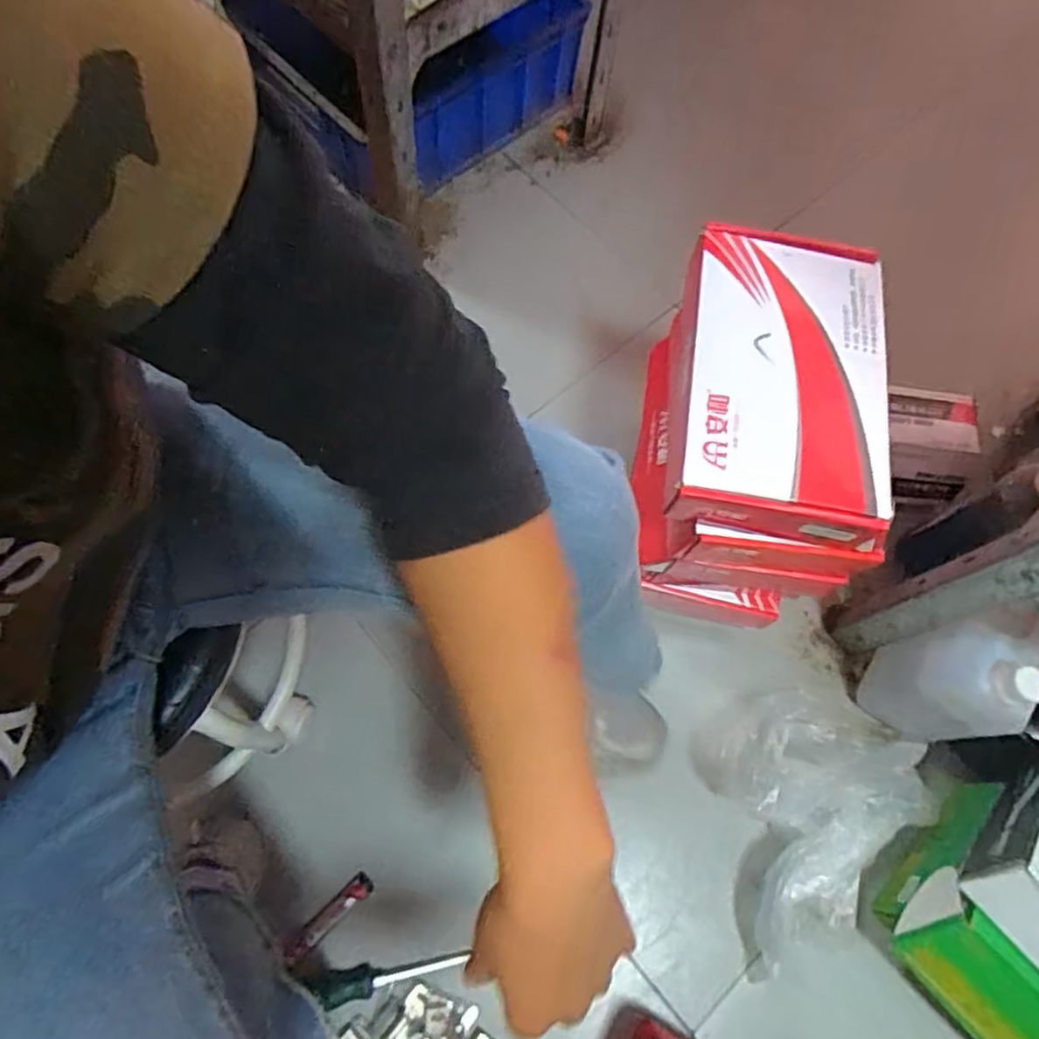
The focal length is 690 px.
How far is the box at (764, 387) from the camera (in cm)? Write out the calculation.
Edge pixels: (781, 234), (781, 538)
Actual size ≈ 24.9 cm
Size in the image = 538 − 234 = 304 px
Distance from the camera = focal length × actual size / size in the image = 690 × 24.9 / 304 = 56.5 cm
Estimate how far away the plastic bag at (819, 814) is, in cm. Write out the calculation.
Edge pixels: (772, 692), (851, 928)
Actual size ≈ 24.9 cm
Size in the image = √((851 − 772)² + (928 − 692)²) = 249 px
Distance from the camera = focal length × actual size / size in the image = 690 × 24.9 / 249 = 69.0 cm
